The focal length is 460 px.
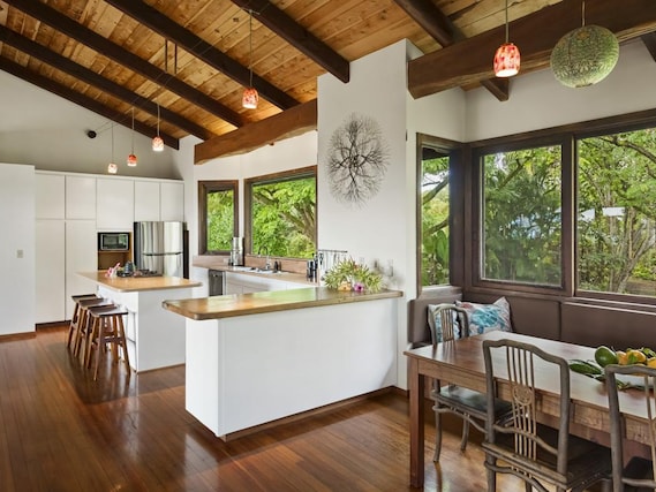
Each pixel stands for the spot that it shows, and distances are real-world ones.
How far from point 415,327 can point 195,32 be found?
3.59 metres

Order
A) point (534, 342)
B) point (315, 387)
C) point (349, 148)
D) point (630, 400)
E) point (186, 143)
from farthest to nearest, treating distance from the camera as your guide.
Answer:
point (186, 143)
point (349, 148)
point (315, 387)
point (534, 342)
point (630, 400)

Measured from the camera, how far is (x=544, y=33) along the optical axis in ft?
9.74

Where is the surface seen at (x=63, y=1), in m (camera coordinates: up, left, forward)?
(2.49, 2.69, 4.57)

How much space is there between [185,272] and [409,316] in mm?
4908

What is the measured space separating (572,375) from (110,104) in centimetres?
735

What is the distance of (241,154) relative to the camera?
22.6 feet

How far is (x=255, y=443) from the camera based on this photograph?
302 centimetres

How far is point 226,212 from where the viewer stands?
7311mm

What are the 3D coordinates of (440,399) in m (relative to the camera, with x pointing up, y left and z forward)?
(-0.88, -0.65, 2.65)

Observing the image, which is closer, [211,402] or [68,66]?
[211,402]

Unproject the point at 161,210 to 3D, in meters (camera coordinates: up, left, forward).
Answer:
(0.59, 2.76, 7.51)

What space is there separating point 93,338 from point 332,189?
9.20ft

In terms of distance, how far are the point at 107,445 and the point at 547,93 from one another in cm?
421

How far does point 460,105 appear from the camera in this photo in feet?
14.4

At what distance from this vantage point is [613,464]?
1.74 metres

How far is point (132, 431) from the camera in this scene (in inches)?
123

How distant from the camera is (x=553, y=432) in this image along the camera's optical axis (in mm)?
2128

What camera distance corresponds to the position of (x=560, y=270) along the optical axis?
3.82m

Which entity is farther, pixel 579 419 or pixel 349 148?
pixel 349 148

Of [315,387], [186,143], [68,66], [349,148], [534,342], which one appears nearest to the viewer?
[534,342]

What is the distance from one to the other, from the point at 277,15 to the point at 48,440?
3646 mm

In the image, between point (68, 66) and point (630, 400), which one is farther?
point (68, 66)
